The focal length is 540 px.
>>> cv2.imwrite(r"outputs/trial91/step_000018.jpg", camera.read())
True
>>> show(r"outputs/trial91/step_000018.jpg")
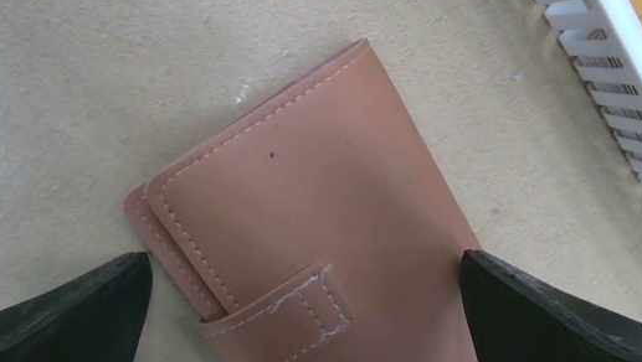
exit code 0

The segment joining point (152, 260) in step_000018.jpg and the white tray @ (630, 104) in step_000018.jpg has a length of 14.3 cm.
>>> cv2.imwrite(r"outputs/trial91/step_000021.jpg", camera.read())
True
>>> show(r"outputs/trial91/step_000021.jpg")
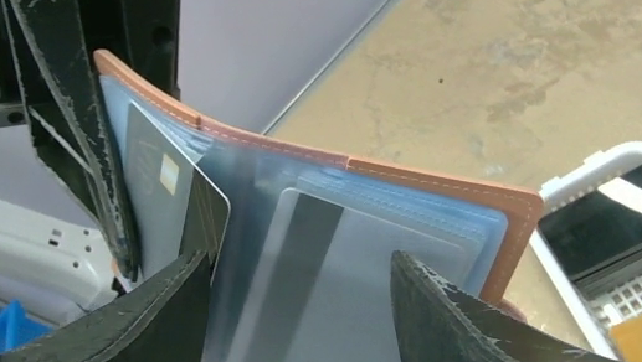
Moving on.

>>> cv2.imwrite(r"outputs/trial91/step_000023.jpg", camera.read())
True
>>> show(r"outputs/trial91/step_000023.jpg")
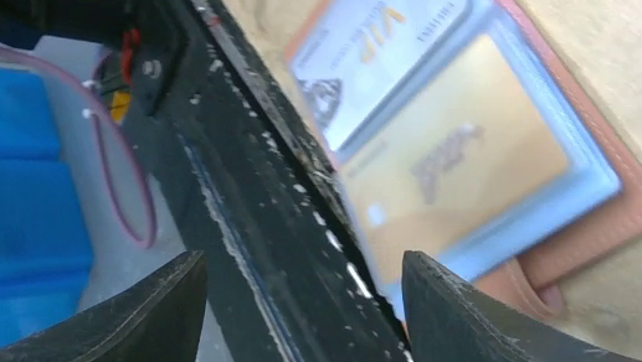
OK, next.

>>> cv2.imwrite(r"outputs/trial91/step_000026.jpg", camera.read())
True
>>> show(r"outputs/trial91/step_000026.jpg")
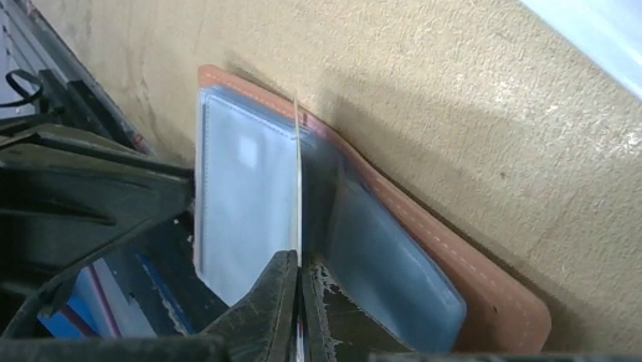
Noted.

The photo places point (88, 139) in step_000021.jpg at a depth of 17.6 cm.
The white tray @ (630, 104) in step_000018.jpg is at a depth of 15.5 cm.
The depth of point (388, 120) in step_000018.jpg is 14.2 cm.
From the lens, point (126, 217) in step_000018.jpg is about 14.8 cm away.
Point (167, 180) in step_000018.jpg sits 12.9 cm from the camera.
